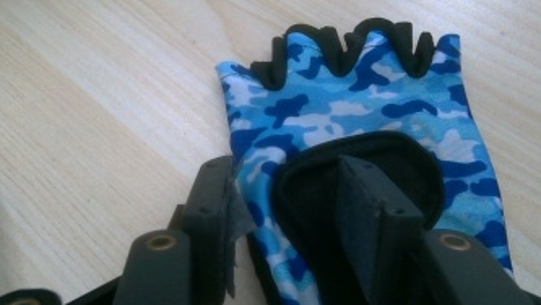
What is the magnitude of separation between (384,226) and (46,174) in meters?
0.120

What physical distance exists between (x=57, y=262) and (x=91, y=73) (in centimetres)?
7.6

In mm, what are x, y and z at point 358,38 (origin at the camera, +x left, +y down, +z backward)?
(-31, -41, -130)

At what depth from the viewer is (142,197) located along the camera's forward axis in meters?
0.123

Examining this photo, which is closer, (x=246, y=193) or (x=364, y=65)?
(x=246, y=193)

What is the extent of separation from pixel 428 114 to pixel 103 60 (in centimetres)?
12.8

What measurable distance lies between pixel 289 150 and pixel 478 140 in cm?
6.1

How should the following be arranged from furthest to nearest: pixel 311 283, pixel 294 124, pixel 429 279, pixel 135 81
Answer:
pixel 135 81 → pixel 294 124 → pixel 311 283 → pixel 429 279

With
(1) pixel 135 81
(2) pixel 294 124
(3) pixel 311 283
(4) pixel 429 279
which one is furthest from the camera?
(1) pixel 135 81

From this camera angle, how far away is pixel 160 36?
0.495ft

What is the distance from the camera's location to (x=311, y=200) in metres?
0.101

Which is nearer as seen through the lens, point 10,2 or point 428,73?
point 428,73

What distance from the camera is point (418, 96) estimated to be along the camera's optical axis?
0.395ft

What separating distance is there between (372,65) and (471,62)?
0.050 metres

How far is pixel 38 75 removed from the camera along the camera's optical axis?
14.3 centimetres

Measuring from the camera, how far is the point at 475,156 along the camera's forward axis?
0.113 m

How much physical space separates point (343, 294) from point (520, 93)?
0.113m

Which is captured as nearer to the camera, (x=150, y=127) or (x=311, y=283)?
(x=311, y=283)

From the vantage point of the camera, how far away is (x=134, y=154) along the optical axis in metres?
0.129

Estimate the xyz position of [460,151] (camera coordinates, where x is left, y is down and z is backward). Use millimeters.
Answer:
(-60, 0, -114)

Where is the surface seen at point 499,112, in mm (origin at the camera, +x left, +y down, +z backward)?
(-86, -15, -136)

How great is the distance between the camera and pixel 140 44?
149mm

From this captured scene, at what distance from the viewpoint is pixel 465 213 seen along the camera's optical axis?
0.108 meters
